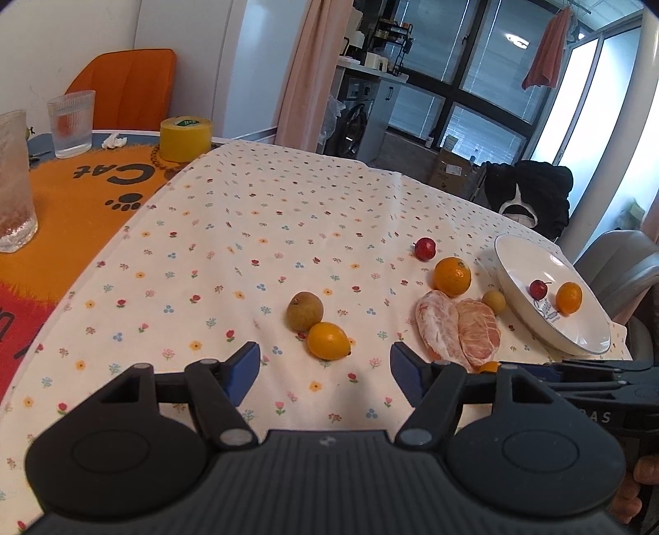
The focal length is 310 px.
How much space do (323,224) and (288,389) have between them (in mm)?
195

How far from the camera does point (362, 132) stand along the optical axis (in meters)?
1.993

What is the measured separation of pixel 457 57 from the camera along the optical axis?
2.039 m

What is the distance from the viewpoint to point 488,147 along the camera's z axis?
2.380m

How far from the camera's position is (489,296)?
27.7cm

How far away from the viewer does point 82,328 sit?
0.512 ft

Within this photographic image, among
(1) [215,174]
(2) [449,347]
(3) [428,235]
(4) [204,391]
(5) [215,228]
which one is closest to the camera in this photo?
(4) [204,391]

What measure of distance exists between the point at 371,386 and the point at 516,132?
2892mm

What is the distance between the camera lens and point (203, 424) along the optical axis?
64 millimetres

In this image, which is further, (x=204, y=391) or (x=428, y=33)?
(x=428, y=33)

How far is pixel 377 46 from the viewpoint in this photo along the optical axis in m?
2.203

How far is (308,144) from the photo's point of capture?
1253 mm

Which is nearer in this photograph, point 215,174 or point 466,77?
point 215,174

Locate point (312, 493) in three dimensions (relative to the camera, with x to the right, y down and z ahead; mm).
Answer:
(-2, 38, 44)

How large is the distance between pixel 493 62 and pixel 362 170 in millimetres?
2616

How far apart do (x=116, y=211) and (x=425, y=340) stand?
12.64 inches

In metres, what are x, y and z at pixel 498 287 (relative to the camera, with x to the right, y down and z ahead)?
(0.203, 0.015, 0.321)

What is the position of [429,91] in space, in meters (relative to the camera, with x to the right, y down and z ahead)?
(0.939, -1.675, 2.322)

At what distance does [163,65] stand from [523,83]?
2318mm

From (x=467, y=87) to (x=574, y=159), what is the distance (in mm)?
1346

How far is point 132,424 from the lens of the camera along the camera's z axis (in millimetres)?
55

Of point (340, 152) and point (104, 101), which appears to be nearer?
point (104, 101)

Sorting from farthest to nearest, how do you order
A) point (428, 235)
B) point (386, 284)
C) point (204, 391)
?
point (428, 235)
point (386, 284)
point (204, 391)
